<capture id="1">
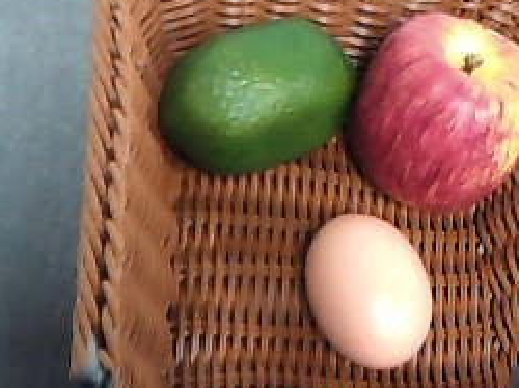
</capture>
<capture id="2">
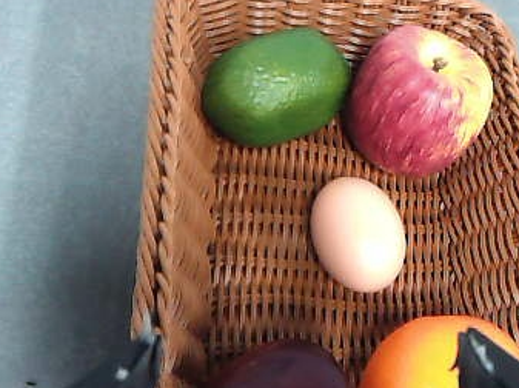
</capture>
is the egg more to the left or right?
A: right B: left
A
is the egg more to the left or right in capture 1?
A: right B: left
A
